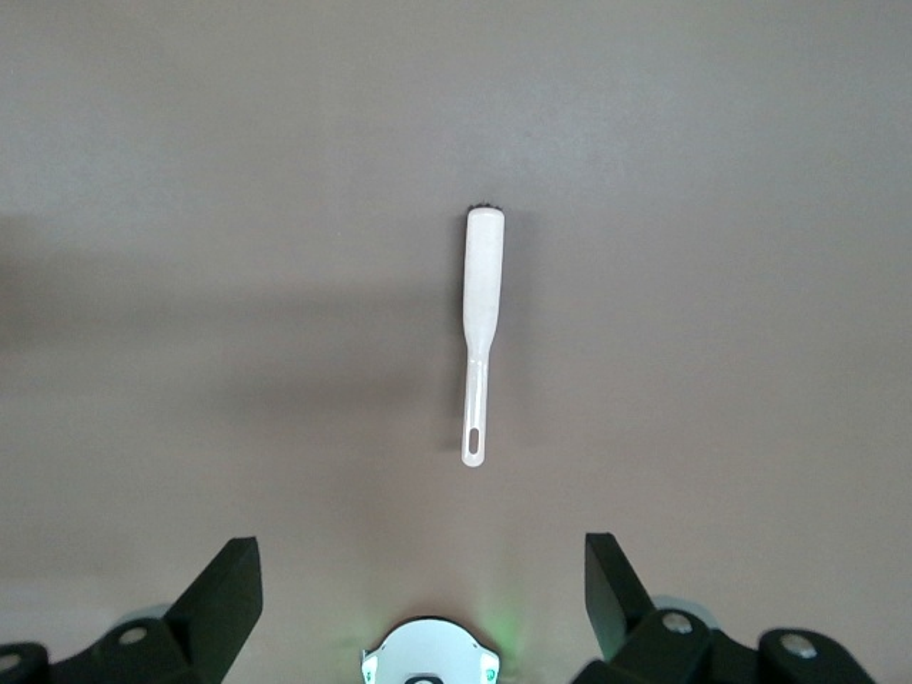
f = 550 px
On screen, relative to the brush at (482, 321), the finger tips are lower.
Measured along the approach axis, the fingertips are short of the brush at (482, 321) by 446 millimeters.
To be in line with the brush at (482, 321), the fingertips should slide 40 millimeters right.
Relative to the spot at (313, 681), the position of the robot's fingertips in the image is higher.
